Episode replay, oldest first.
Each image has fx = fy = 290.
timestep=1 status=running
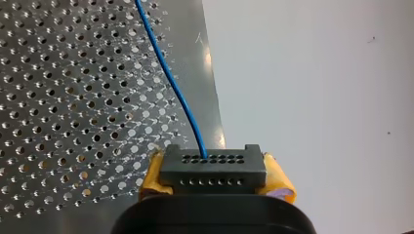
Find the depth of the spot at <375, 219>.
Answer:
roughly 0.453 metres
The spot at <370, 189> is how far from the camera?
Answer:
roughly 0.449 metres
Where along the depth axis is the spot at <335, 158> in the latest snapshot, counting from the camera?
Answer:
roughly 0.437 metres
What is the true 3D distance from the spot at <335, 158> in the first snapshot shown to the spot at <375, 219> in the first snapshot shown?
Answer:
roughly 0.118 metres
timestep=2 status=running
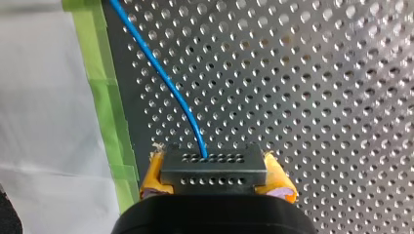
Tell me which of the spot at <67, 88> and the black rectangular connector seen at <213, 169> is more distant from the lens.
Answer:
the spot at <67, 88>
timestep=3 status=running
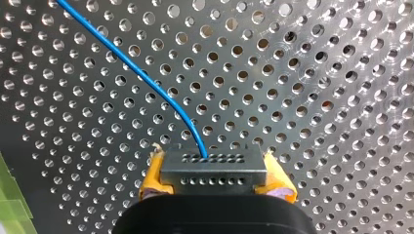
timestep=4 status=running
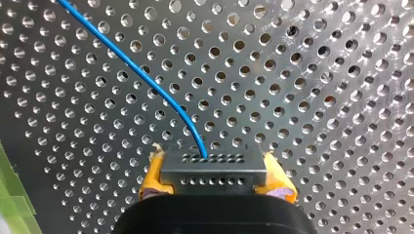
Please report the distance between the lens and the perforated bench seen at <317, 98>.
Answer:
roughly 0.234 metres
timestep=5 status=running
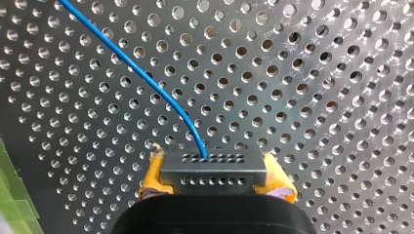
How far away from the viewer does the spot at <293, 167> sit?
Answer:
roughly 0.259 metres
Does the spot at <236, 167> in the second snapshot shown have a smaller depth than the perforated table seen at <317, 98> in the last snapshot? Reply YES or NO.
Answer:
YES
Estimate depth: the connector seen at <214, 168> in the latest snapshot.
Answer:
roughly 0.111 metres
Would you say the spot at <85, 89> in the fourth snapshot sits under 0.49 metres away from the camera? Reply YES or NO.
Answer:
YES
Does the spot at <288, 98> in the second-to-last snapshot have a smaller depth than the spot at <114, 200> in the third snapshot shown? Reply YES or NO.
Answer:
YES
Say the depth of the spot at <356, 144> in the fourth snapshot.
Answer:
roughly 0.246 metres
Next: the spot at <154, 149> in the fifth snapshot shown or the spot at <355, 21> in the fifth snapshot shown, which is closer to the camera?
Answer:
the spot at <355, 21> in the fifth snapshot shown
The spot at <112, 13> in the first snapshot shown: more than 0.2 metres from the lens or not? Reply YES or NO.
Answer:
YES
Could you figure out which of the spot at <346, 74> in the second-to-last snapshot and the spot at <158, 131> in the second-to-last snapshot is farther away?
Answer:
the spot at <158, 131> in the second-to-last snapshot
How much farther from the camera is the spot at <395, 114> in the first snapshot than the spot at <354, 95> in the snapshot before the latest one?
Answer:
0.227 metres
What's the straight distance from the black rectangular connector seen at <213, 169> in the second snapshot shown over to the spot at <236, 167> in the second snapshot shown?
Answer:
roughly 0.009 metres
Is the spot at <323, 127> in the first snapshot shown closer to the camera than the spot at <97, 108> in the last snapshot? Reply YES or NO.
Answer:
NO
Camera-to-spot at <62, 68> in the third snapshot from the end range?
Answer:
roughly 0.245 metres
